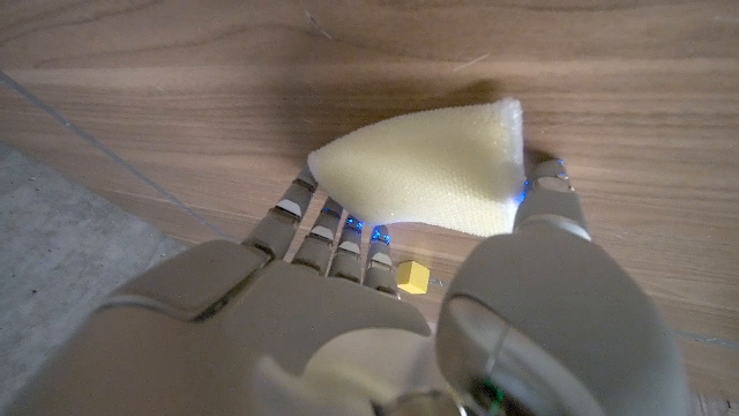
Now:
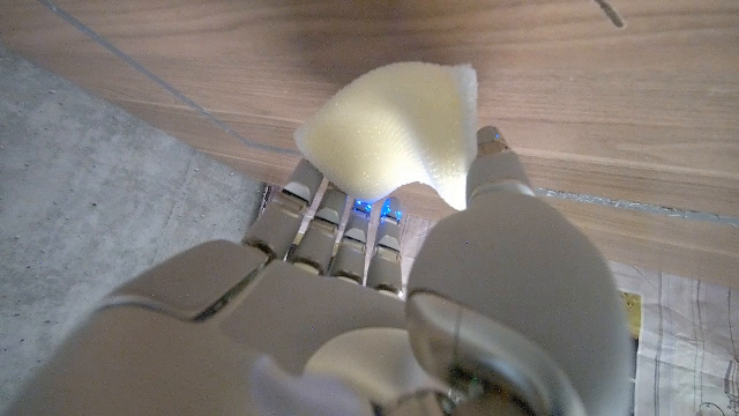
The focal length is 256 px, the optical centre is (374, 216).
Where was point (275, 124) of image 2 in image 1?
[251, 221]
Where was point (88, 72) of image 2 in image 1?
[77, 166]
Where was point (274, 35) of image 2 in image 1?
[259, 162]
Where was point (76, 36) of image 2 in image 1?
[78, 142]
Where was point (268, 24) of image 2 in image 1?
[255, 156]
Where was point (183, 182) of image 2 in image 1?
[144, 267]
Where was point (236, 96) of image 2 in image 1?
[218, 198]
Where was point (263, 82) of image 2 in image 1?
[245, 191]
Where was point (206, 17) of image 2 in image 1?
[203, 145]
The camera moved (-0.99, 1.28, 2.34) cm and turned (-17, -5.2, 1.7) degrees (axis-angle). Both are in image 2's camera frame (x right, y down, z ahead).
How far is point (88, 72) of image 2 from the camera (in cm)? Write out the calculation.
Match in image 1: (77, 166)
Lens distortion: small, but non-square pixels can throw off triangulation
Estimated depth ≈ 30.6 cm
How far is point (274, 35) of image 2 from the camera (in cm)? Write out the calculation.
Match in image 1: (259, 162)
Lens distortion: small, but non-square pixels can throw off triangulation
Estimated depth ≈ 16.4 cm
